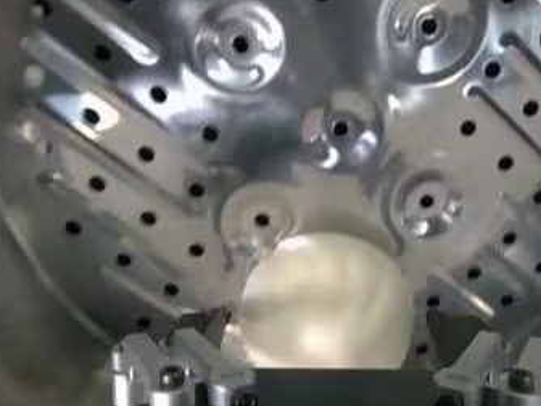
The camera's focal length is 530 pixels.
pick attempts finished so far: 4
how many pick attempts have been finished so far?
4 pick attempts
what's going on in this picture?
a robot gripper is over a shiny metal surface full of holes, with a smooth, round, cream-colored object right by its jaws.
Distance of the point at 340,284 from the lens?
0.235 metres
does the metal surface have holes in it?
yes, it has lots of small dark holes.
Depth check: which is nearer the camera, the perforated tray at pixel 314,73 or the point at 538,295?
The perforated tray at pixel 314,73
